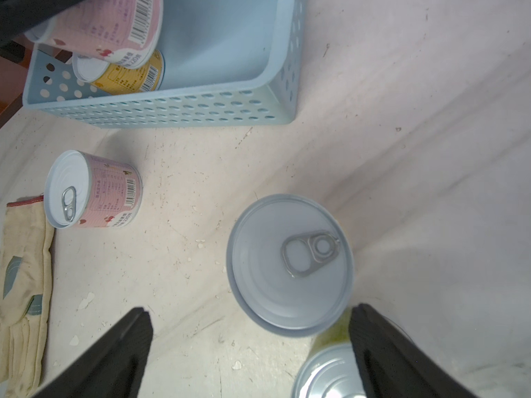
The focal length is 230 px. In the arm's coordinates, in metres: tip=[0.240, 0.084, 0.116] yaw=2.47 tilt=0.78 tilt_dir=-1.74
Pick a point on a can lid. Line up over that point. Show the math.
Can lid: pixel (290, 258)
Spot straight below the gripper: (282, 294)
Offset right in the image ≈ 0.005 m
Offset up in the image ≈ 0.019 m
Image right, in the arm's axes = (cos(yaw), sin(yaw)) = (cos(2.47), sin(2.47)) = (-0.783, 0.622)
Image up, in the arm's axes = (-sin(yaw), cos(yaw)) = (-0.622, -0.783)
Move = offset right · image right + offset up · image up = 0.005 · (-0.783, 0.622) + 0.019 · (-0.622, -0.783) = (-0.016, -0.012) m
Target = tip + move = (0.240, 0.084) + (-0.016, -0.012) = (0.224, 0.072) m
Length of the move = √((-0.016)² + (-0.012)²) = 0.02000 m
Lined up before the move (within 0.02 m)? 0.02000 ≥ 0.02, so no
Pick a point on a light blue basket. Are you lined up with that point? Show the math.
Light blue basket: pixel (229, 45)
Spot straight below the gripper: (282, 294)
Offset right in the image ≈ -0.071 m
Offset up in the image ≈ 0.219 m
Image right, in the arm's axes = (cos(yaw), sin(yaw)) = (cos(2.47), sin(2.47)) = (-0.783, 0.622)
Image up, in the arm's axes = (-sin(yaw), cos(yaw)) = (-0.622, -0.783)
Move = offset right · image right + offset up · image up = -0.071 · (-0.783, 0.622) + 0.219 · (-0.622, -0.783) = (-0.081, -0.216) m
Target = tip + move = (0.240, 0.084) + (-0.081, -0.216) = (0.159, -0.132) m
Length of the move = √((-0.081)² + (-0.216)²) = 0.231 m
Lined up (within 0.02 m)? 0.231 ≥ 0.02, so no
